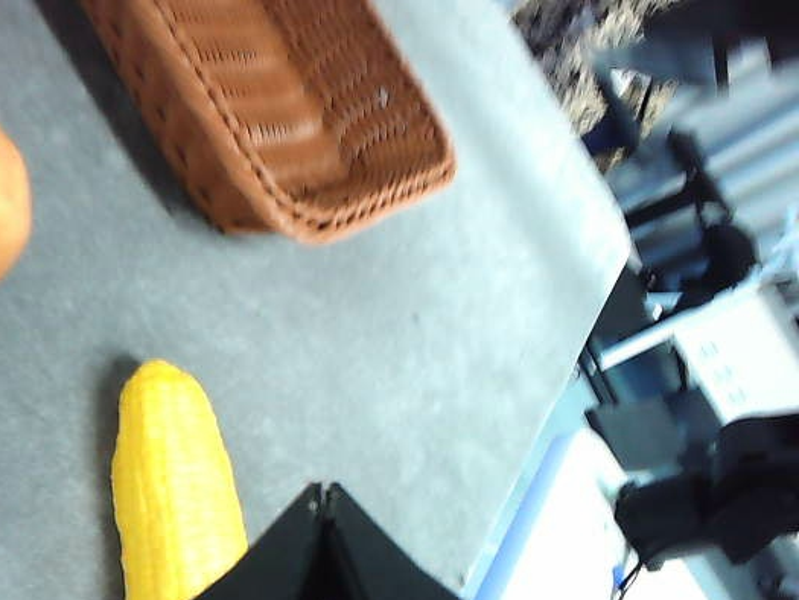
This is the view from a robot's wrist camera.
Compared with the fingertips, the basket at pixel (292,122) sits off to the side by 2 cm to the left.
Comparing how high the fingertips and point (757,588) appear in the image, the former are higher.
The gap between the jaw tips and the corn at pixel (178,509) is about 11 cm.
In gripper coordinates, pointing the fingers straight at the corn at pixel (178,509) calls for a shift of 5 cm to the left and 6 cm down.
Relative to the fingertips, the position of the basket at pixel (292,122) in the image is higher.
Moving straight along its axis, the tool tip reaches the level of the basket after 31 cm.
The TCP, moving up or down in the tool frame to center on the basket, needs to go 6 cm up.
